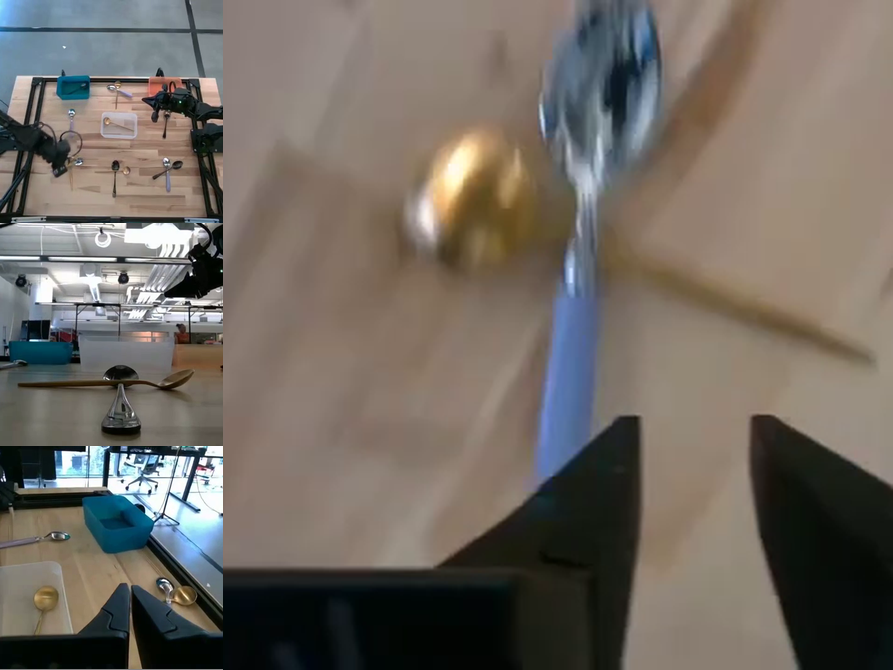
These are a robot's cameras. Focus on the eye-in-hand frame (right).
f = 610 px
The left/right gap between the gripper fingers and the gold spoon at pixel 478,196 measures 0.06 m left.
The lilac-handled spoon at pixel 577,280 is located 0.09 m from the end effector's fingertips.
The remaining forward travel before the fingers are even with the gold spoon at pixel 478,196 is 0.08 m.
